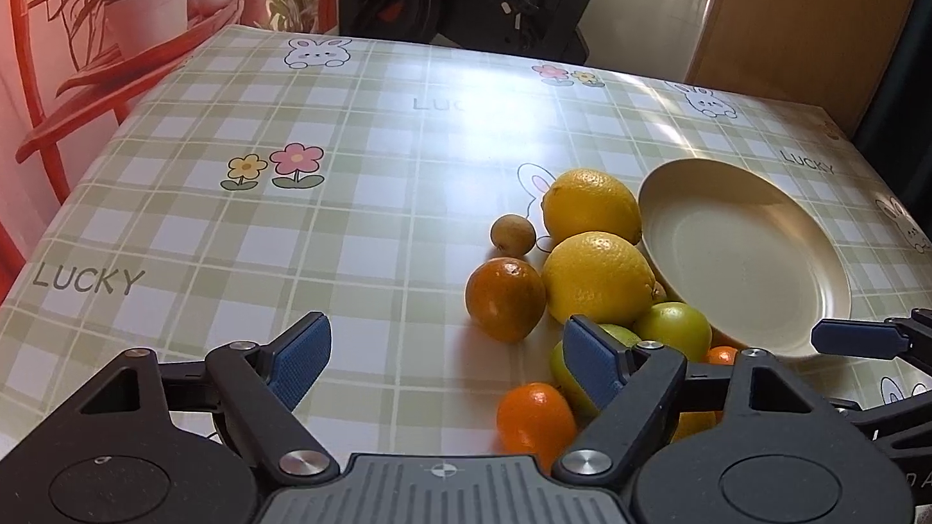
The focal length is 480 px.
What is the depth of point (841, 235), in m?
0.345
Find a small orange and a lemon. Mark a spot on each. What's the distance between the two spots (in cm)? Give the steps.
Small orange: at (506, 297), depth ~ 23.2 cm
Lemon: at (584, 199), depth ~ 27.3 cm
Offset in the image plane ~ 7.1 cm
Depth offset = 27.3 - 23.2 = 4.1 cm
Total distance = sqrt(offset in the image plane**2 + depth offset**2) = sqrt(7.1**2 + 4.1**2) = 8.2 cm
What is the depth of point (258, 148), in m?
0.353
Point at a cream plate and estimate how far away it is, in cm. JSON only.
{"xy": [727, 242], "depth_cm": 32.2}
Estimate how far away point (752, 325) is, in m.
0.264
